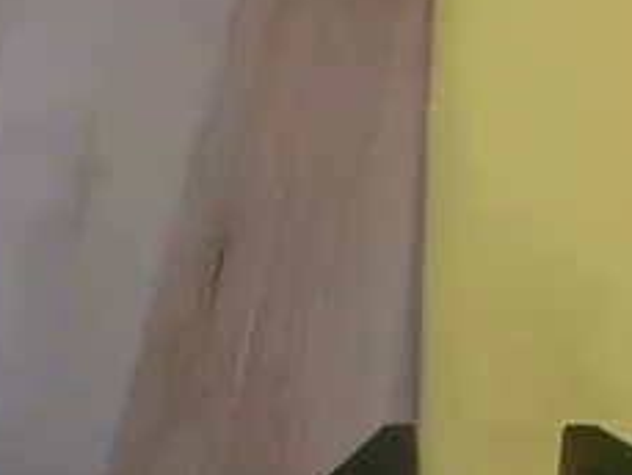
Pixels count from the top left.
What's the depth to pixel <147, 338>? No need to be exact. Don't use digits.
six inches
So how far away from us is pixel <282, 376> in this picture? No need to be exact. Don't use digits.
six inches
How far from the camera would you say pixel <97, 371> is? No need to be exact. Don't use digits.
six inches
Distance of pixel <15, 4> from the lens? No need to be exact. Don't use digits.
eight inches
